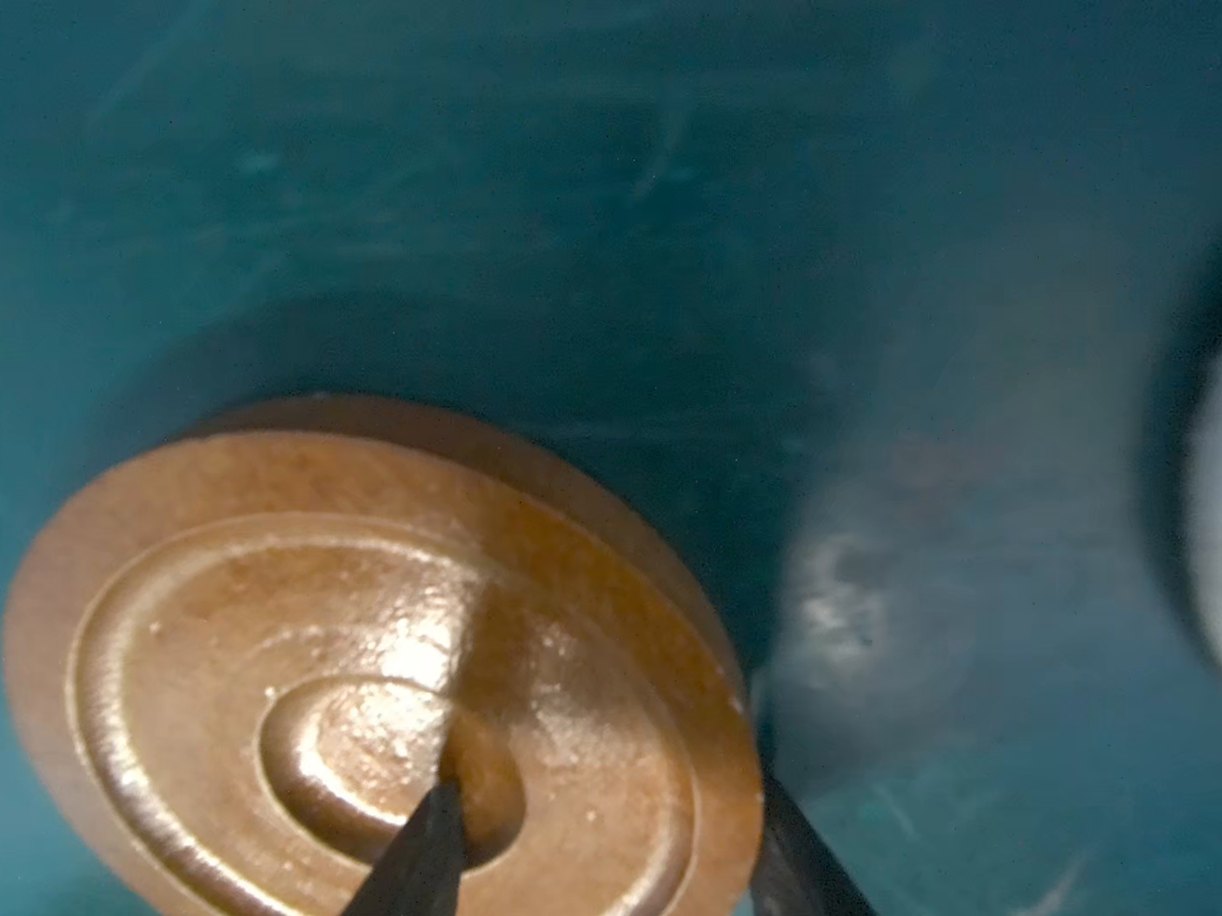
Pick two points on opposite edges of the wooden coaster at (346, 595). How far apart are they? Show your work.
Actual span ≈ 10.3 cm
Opposite edges: (7, 609), (759, 788)
Span in pixels = √((759 - 7)² + (788 - 609)²) = 773 px
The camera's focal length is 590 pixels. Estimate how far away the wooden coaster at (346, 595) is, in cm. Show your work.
Depth = focal length × actual span / span in pixels = 590 × 10.3 / 773 = 7.9 cm
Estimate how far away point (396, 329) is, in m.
0.069
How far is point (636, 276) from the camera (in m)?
0.064
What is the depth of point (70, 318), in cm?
7.3
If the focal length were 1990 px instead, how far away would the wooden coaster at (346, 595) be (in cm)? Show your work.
Depth = focal length × actual span / span in pixels = 1990 × 10.3 / 773 = 26.5 cm
